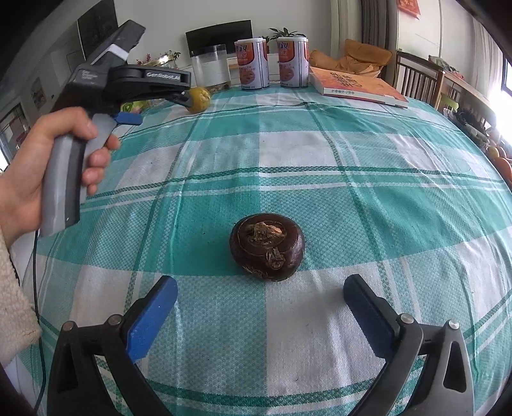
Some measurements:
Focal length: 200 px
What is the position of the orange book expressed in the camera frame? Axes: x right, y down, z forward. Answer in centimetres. 13.8, -26.8, 29.8
